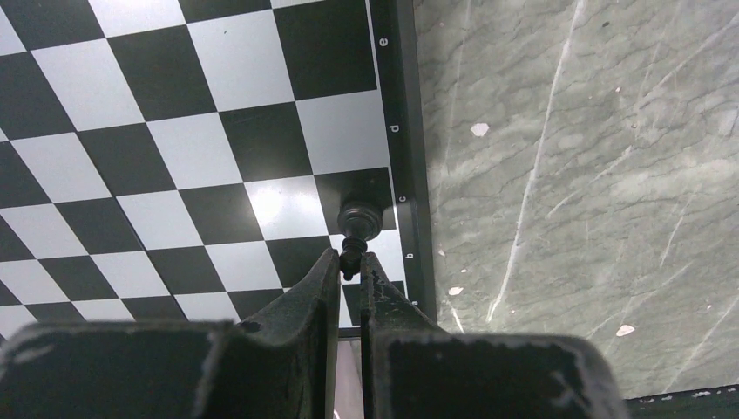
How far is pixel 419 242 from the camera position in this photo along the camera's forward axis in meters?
0.175

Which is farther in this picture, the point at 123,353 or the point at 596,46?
the point at 596,46

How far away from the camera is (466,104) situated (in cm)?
15.6

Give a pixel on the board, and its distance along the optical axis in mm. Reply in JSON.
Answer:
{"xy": [174, 131], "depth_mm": 153}

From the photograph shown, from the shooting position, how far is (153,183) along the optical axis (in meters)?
0.167

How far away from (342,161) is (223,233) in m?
0.071

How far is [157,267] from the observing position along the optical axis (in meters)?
0.195

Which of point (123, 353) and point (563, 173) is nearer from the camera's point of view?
point (123, 353)

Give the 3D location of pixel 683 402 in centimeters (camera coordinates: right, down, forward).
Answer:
(21.4, 12.9, 25.3)

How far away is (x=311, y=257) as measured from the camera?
7.26 inches

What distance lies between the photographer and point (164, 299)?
8.22 inches

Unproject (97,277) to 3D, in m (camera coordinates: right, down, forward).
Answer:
(-0.148, 0.035, 0.202)

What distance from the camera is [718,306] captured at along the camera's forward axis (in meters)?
0.206

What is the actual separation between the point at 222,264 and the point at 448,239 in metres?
0.116

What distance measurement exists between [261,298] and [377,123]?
0.117 meters

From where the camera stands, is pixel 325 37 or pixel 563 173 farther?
pixel 563 173

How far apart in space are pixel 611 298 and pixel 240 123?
21.2 cm

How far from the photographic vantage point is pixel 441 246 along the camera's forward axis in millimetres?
196
